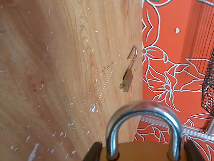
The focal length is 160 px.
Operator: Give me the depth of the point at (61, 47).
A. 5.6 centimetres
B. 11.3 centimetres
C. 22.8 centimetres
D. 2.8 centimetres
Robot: C. 22.8 centimetres
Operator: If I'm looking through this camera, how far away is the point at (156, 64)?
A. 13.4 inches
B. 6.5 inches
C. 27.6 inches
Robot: C. 27.6 inches
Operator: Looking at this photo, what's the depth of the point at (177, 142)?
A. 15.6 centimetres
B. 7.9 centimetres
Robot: B. 7.9 centimetres
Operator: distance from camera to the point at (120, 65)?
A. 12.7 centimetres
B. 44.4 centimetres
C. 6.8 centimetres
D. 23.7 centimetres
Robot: B. 44.4 centimetres
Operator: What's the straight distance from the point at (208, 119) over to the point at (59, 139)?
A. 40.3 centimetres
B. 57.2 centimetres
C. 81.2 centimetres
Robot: C. 81.2 centimetres
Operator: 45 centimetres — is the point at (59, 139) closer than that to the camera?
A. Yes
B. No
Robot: A. Yes
